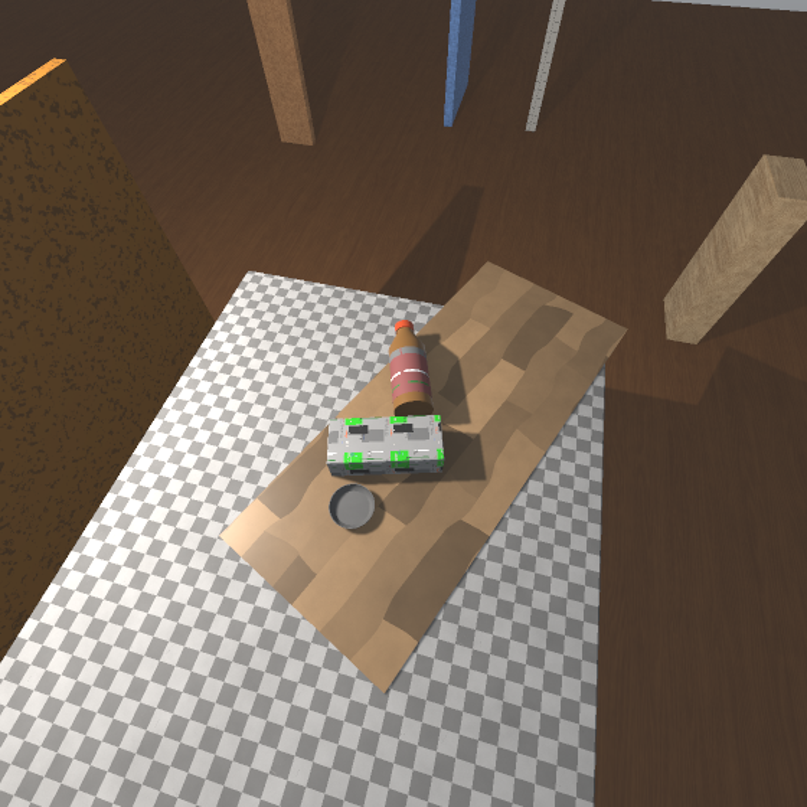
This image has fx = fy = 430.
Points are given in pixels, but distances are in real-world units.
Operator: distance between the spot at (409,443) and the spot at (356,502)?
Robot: approximately 10.5 centimetres
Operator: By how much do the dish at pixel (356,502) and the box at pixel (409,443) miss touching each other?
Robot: approximately 1.6 centimetres
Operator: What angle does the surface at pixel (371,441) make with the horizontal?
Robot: approximately 0 deg
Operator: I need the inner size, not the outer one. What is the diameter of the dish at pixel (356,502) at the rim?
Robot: approximately 5.8 centimetres
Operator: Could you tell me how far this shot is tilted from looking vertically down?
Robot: approximately 31 deg
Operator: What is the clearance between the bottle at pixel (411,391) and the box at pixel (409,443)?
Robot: approximately 1.5 centimetres
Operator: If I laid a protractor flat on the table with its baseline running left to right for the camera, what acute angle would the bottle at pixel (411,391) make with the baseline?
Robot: approximately 85 deg
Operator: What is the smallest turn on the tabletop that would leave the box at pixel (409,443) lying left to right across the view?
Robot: approximately 2 deg
